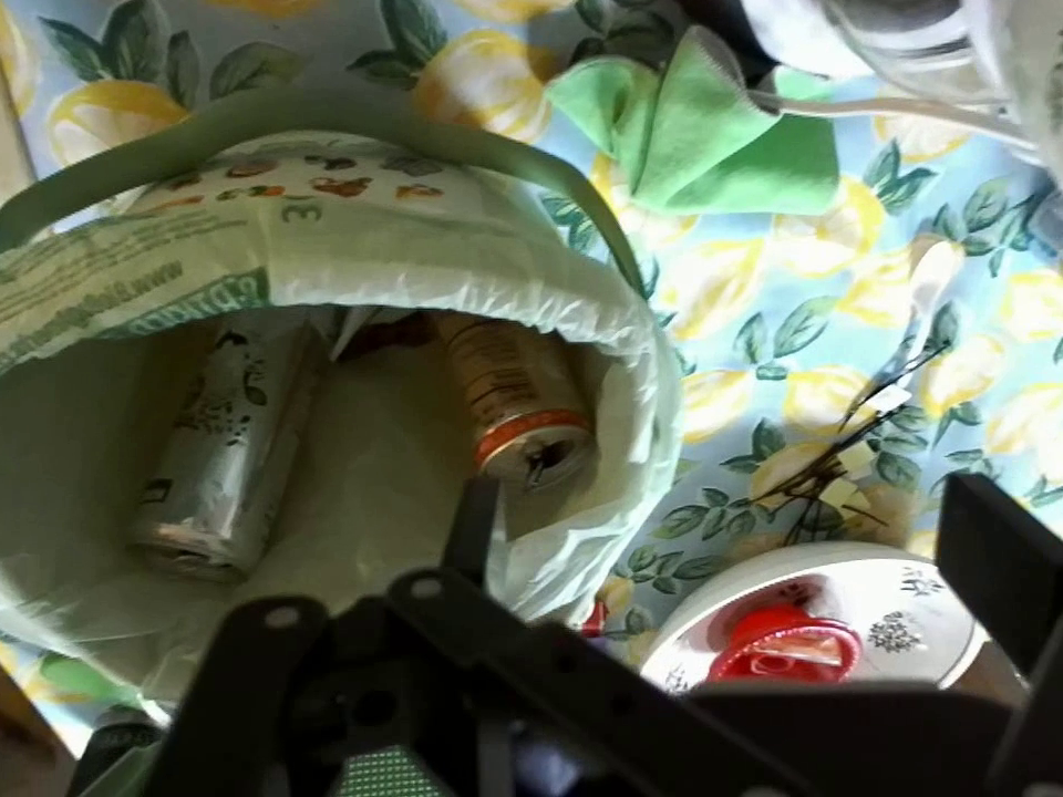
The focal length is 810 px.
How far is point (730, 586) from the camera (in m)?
0.693
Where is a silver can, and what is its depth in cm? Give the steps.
Position in the image: (231, 442)
Edge pixels: (178, 416), (293, 458)
Apparent size = √((293 − 178)² + (458 − 416)²) = 122 px
Actual size ≈ 5.4 cm
Distance = focal length × actual size / apparent size = 810 × 5.4 / 122 = 35.9 cm
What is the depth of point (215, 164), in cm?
36.9
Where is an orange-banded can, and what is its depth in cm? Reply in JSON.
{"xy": [519, 387], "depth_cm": 34.5}
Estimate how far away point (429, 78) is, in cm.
42.9
